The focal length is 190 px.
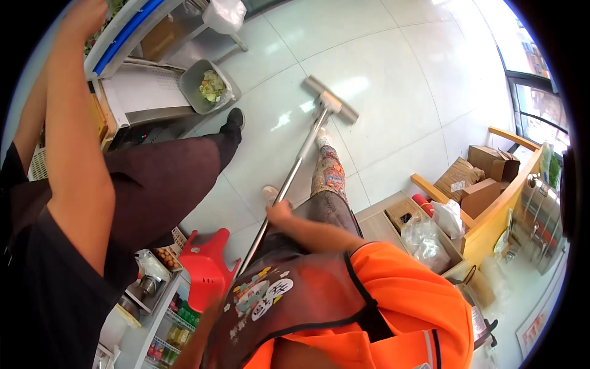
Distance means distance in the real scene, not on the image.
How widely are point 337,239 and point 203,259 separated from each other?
115.1 centimetres

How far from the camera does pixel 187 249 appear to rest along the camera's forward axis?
1205mm

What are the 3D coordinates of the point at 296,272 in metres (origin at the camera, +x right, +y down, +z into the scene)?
(0.014, 0.116, 0.260)

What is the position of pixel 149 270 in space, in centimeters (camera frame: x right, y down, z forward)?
(-104.5, 58.3, 106.4)

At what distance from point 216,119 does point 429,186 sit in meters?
1.404

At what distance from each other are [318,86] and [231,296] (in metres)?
1.038

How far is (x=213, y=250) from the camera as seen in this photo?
1.217 metres

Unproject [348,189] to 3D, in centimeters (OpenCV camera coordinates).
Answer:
(41.0, -2.8, 120.7)

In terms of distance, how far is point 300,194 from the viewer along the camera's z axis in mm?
1132

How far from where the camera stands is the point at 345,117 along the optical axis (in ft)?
3.260

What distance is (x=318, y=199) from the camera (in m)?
0.663

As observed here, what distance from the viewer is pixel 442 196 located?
2.652 feet

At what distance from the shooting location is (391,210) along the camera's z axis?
3.566 feet

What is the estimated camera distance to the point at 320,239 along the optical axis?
0.372 metres

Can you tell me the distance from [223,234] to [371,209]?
1.102m

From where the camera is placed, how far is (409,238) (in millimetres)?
810
